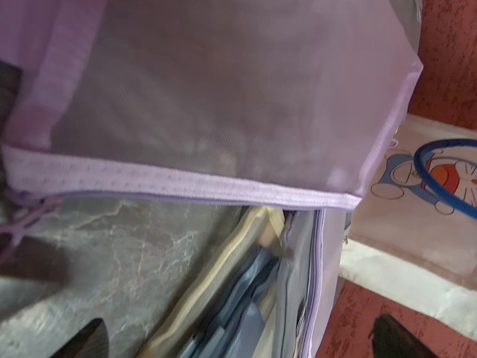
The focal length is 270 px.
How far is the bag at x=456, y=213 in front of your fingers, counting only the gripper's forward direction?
roughly 25.8 cm
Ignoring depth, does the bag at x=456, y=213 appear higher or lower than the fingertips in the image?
higher
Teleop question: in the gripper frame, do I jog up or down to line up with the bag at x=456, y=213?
down
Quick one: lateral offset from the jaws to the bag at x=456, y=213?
right 30.4 cm
